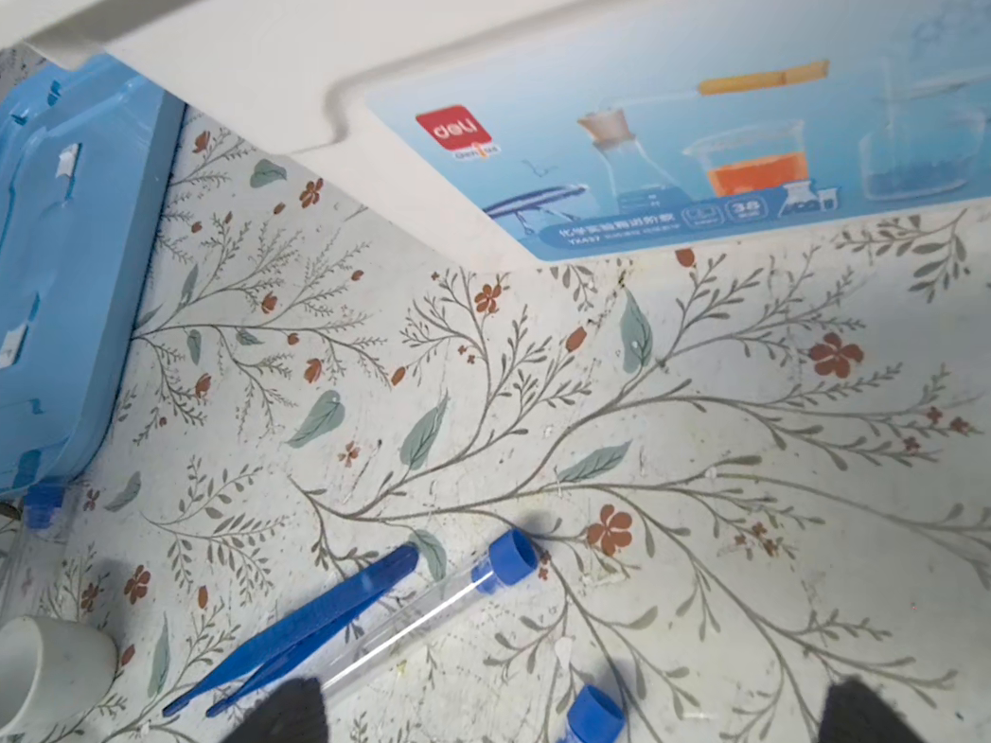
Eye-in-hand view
In a pixel editor, which arrow, left or right, would you hold to drag a marker placed on the blue tweezers near (269, 657) over to the blue cap near (597, 719)?
Right.
A box must be placed so both the blue tweezers near (269, 657) and the blue cap near (597, 719) are to its left in the image. Which one should it sit just beside, the blue cap near (597, 719) or the blue tweezers near (269, 657)?
The blue cap.
